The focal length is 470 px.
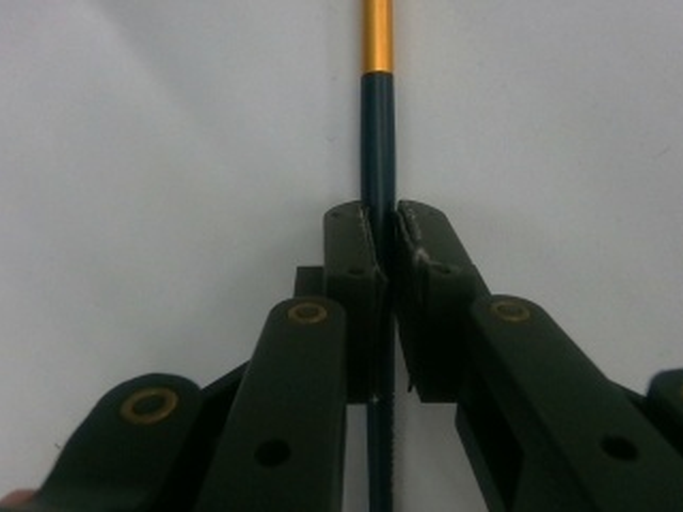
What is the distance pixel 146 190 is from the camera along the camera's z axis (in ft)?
0.369

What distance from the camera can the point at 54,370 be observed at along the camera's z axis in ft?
0.372

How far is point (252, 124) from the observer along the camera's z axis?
112 millimetres

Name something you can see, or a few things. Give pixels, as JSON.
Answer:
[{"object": "gold band", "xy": [378, 35]}]

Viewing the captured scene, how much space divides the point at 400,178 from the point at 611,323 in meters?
0.061

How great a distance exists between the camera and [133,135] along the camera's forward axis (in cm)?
11.3

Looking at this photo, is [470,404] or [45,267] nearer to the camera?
[470,404]

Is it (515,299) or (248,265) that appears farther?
(248,265)

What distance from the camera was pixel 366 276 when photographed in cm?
7.5

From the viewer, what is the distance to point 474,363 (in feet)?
0.239

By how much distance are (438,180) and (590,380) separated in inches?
2.50

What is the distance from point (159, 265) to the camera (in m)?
0.113

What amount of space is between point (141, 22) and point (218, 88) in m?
0.025

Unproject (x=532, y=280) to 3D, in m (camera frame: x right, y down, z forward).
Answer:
(0.046, 0.006, 0.110)

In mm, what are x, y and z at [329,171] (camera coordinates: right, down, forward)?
(-3, -20, 111)

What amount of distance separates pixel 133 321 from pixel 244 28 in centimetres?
7.6

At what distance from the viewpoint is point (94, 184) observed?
0.371ft

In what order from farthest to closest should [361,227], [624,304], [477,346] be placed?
[624,304], [361,227], [477,346]
